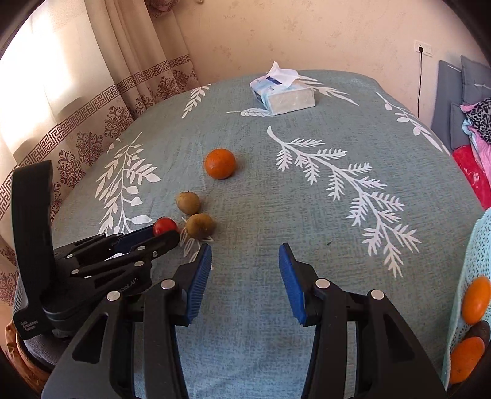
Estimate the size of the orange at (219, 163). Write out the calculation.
Physical span: about 3.9 cm
Endpoints: (204, 167), (235, 160)
Span in pixels = sqrt((235 - 204)^2 + (167 - 160)^2) = 32 px
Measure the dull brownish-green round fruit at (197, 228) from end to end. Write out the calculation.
Physical span: about 2.8 cm
Endpoints: (190, 236), (209, 216)
Span in pixels = sqrt((209 - 190)^2 + (236 - 216)^2) = 28 px
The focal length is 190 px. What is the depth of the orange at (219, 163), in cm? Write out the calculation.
Depth = focal length * physical span / span in pixels = 190 * 3.9 / 32 = 23.2 cm
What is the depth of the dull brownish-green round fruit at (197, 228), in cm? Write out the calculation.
Depth = focal length * physical span / span in pixels = 190 * 2.8 / 28 = 19.0 cm
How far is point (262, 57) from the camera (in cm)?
85.5
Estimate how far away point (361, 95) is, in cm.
31.4
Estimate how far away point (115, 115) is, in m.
0.502
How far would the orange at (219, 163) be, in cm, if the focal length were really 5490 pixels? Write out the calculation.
Depth = focal length * physical span / span in pixels = 5490 * 3.9 / 32 = 669.1 cm
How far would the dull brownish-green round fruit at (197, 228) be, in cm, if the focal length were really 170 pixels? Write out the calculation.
Depth = focal length * physical span / span in pixels = 170 * 2.8 / 28 = 17.0 cm
